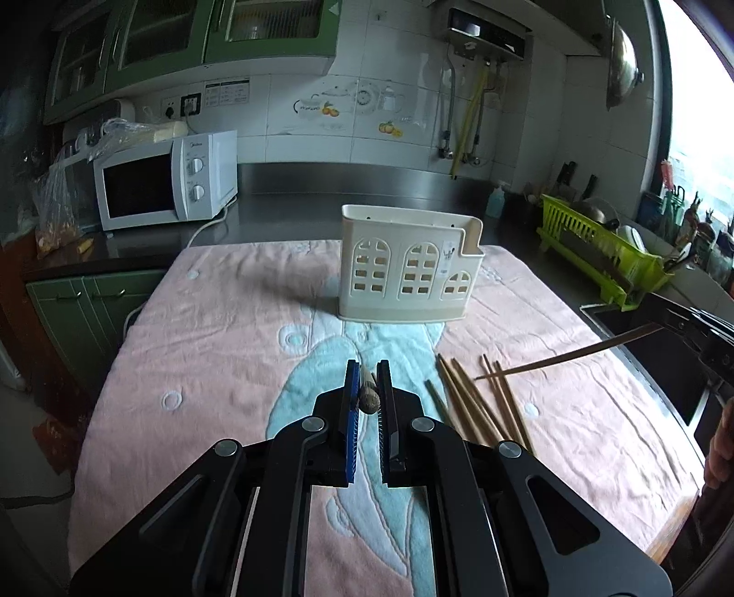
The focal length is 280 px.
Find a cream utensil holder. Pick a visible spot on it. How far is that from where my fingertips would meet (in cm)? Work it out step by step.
Where the fingertips would meet: pixel (369, 370), depth ~ 13.1 cm
Cream utensil holder: pixel (408, 267), depth ~ 34.9 cm
Ahead = object depth - fingertip depth = 34.9 - 13.1 = 21.8 cm
Right of the fingertips ~ 4.9 cm
Down from the fingertips ~ -7.2 cm
Straight-line distance = sqrt(ahead**2 + right**2 + down**2) = sqrt(21.8**2 + 4.9**2 + (-7.2)**2) = 23.5 cm
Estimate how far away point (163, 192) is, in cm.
59.2
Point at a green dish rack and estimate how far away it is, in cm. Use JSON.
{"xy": [597, 248], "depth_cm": 59.2}
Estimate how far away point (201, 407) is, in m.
0.236
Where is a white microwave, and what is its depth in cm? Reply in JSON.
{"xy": [165, 184], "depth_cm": 58.1}
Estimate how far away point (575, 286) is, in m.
0.627
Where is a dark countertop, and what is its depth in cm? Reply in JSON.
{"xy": [321, 202], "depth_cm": 91.1}
